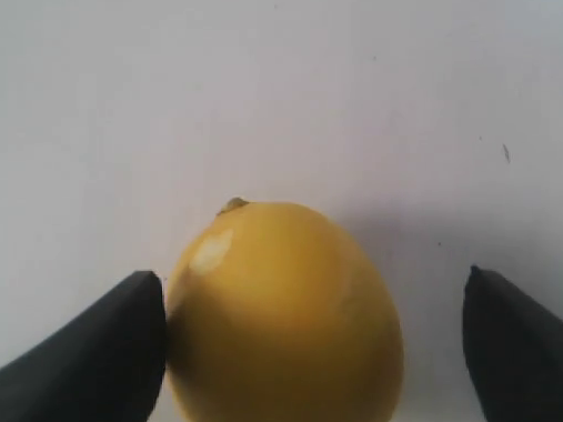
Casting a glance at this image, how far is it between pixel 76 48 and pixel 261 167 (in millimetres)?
64

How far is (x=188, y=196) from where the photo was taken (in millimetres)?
162

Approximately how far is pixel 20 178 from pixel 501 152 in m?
0.149

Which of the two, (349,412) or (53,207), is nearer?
(349,412)

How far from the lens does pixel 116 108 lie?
16.1 centimetres

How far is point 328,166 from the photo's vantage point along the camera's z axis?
17.4 cm

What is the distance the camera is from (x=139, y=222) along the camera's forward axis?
159mm

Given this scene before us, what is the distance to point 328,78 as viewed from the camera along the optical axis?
0.175m

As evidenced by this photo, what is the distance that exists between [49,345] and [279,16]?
123 millimetres

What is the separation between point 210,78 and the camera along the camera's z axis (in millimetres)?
167

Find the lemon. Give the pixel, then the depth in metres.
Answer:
(289, 338), 0.111 metres

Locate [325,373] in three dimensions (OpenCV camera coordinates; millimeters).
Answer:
(9, 32, 112)

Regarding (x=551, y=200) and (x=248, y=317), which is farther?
(x=551, y=200)

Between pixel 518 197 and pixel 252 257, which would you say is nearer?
pixel 252 257

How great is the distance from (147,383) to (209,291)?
21 millimetres

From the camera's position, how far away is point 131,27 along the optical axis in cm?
16.4

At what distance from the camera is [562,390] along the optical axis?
79 mm

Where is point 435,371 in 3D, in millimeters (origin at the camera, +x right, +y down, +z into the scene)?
(47, 49, 170)
